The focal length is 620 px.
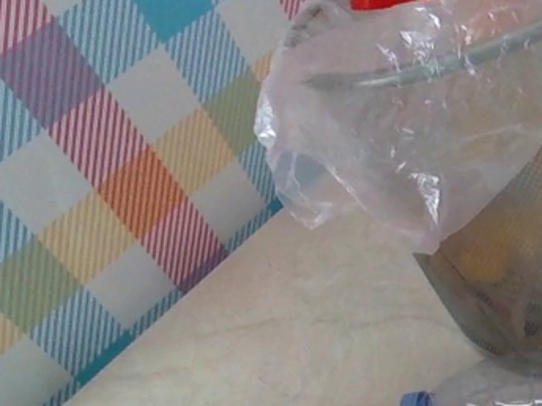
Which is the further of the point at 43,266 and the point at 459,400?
the point at 43,266

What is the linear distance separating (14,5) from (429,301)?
1.746 feet

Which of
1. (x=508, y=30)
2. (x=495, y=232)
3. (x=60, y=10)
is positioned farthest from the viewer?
(x=60, y=10)

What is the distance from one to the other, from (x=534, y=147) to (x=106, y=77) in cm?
58.5

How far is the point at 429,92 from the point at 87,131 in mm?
555

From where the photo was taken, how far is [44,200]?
0.754 metres

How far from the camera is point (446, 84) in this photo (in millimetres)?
286

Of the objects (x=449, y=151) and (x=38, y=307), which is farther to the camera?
(x=38, y=307)

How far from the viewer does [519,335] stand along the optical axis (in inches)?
16.73

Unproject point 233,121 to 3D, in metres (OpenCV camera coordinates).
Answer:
(-0.048, -0.108, 0.861)

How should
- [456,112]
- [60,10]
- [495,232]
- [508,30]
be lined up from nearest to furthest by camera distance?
[508,30] < [456,112] < [495,232] < [60,10]

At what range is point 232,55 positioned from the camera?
84.4 centimetres

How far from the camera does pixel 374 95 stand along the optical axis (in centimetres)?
30.6

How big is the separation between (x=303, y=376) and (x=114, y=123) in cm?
39.6

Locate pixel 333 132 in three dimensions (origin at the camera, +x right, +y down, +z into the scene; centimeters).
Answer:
(3.3, -3.6, 32.8)

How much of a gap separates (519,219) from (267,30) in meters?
0.594

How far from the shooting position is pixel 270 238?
806 mm

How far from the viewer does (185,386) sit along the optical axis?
0.655m

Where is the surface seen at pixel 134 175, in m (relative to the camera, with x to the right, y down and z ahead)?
(-0.168, -0.033, 0.803)

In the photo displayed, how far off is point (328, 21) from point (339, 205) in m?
0.136

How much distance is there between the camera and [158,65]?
796 mm

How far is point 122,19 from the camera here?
76.6 centimetres

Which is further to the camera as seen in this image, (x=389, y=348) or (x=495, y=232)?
(x=389, y=348)
